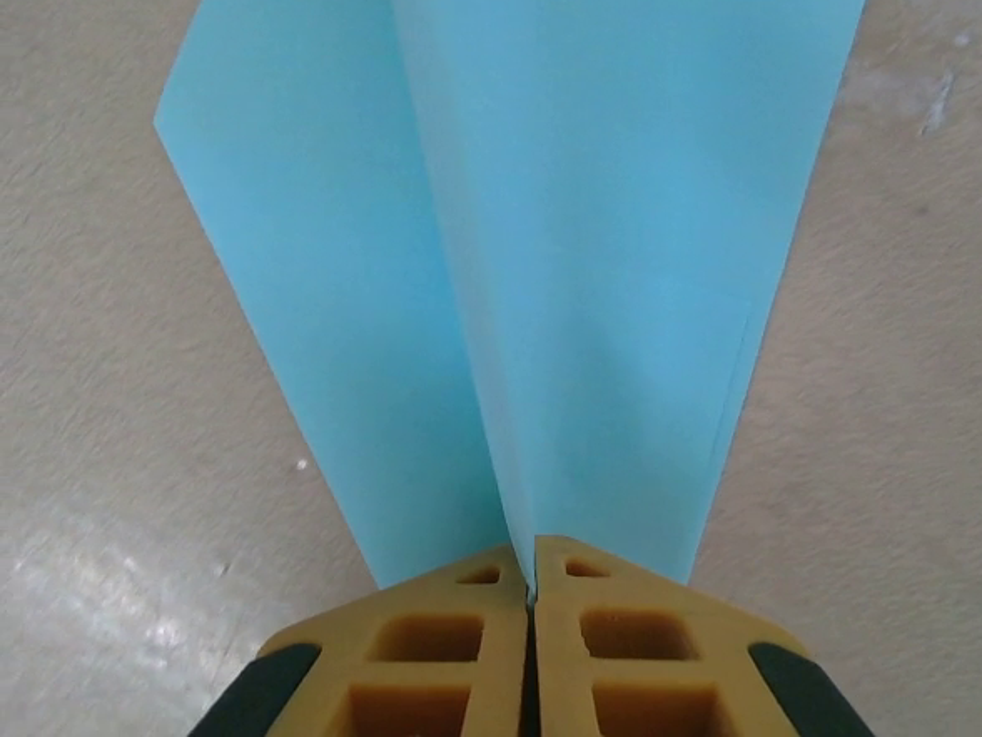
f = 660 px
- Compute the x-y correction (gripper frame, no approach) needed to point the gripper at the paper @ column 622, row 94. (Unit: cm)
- Right: 1.3 cm, up: 5.9 cm
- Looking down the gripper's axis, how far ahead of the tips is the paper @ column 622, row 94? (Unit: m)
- 0.040 m
